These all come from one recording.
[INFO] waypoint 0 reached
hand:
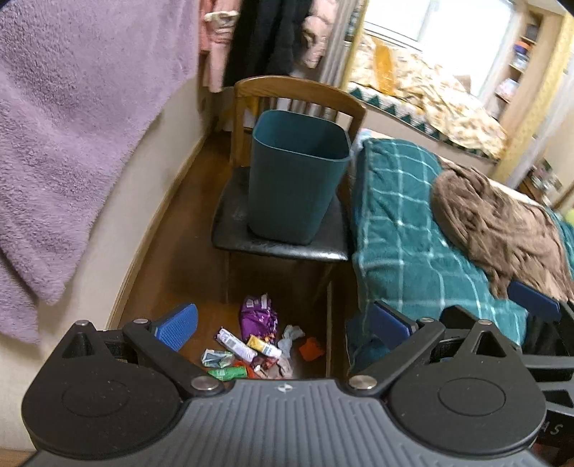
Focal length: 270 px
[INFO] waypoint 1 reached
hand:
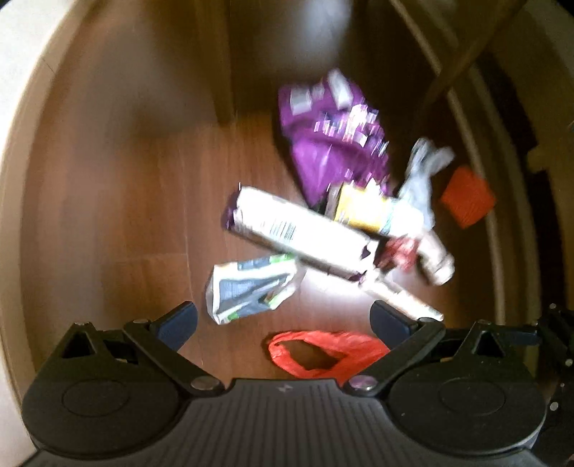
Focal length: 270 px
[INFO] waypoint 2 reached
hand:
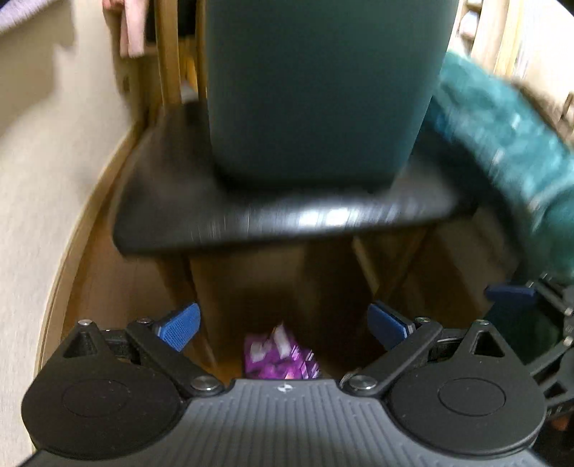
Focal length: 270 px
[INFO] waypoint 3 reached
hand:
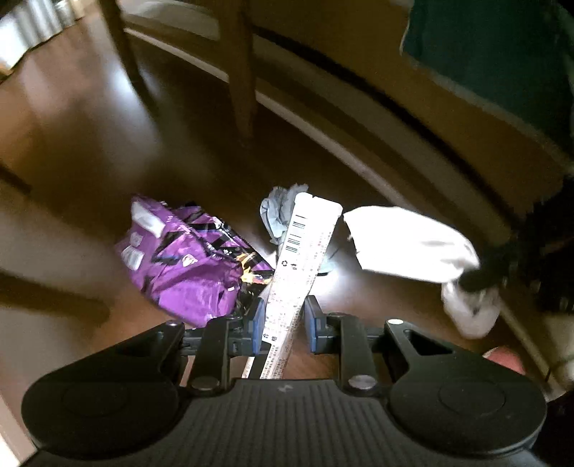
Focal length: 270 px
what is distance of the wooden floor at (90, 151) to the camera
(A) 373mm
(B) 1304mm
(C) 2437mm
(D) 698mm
A
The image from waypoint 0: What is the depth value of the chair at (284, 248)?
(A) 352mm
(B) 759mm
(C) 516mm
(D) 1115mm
B
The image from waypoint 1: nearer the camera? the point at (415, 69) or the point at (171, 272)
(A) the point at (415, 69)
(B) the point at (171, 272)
B
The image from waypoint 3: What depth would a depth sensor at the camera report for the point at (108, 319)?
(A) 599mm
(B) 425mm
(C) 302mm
C
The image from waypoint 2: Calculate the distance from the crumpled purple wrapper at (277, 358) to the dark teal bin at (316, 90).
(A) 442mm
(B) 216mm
A
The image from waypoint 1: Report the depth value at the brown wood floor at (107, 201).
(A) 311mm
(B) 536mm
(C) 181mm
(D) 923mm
A
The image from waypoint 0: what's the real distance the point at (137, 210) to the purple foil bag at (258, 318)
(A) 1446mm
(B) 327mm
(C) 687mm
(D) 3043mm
C
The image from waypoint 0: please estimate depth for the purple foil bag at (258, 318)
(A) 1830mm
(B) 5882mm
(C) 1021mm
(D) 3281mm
C
